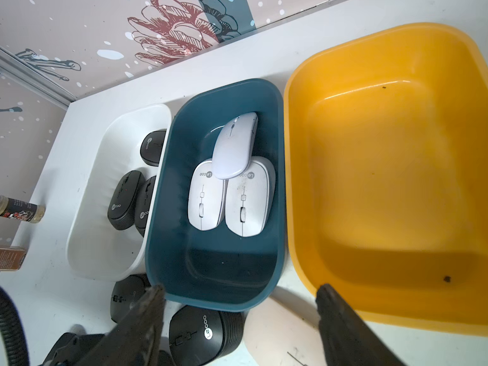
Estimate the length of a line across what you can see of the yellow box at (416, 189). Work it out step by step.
True span ≈ 24.7 cm
Edges: (412, 23), (420, 328)
Span in the image = √((420 − 412)² + (328 − 23)²) = 305 px
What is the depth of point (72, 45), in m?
0.523
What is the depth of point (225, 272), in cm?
26.7
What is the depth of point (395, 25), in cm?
29.0
